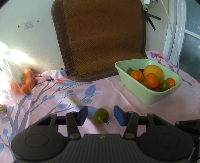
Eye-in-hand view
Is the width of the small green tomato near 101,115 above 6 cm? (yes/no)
no
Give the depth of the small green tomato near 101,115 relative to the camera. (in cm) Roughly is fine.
16 cm
